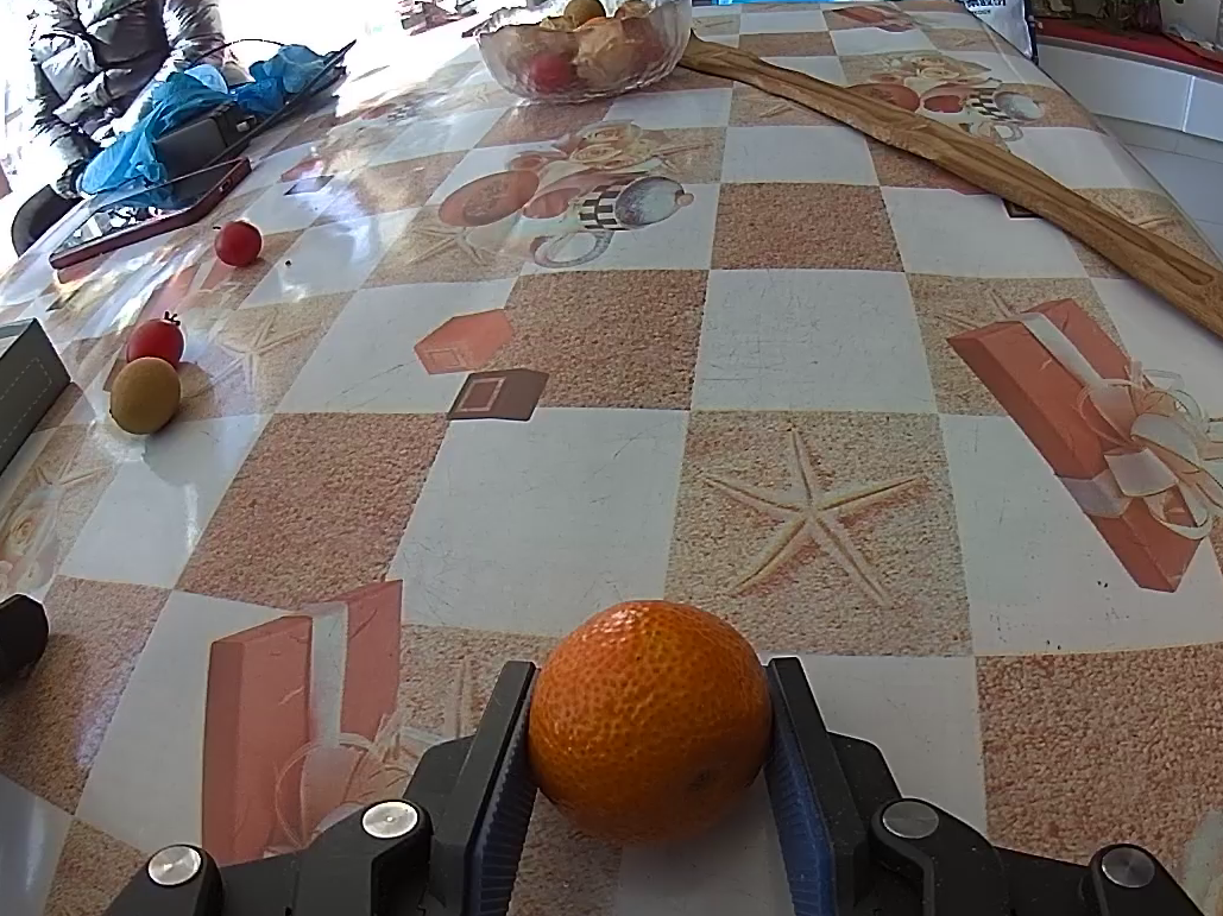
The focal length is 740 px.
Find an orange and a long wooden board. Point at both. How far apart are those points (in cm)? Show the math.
Orange: pixel (650, 718), depth: about 9.2 cm
Long wooden board: pixel (1036, 190), depth: about 22.0 cm
Gap in the image plane: about 19.4 cm
Depth gap = 22.0 - 9.2 = 12.8 cm
Straight-line distance = sqrt(gap in the image plane^2 + depth gap^2) = sqrt(19.4^2 + 12.8^2) = 23.2 cm
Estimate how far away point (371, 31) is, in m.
1.038
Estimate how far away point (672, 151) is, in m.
0.291
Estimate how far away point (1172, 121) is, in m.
1.394
